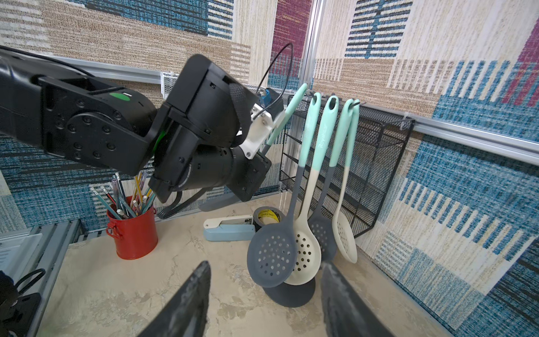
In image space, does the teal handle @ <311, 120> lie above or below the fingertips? Above
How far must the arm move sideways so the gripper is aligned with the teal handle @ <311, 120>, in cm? 7.0 centimetres right
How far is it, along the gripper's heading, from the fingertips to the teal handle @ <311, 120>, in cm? About 24.0 centimetres
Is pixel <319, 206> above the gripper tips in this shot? Yes
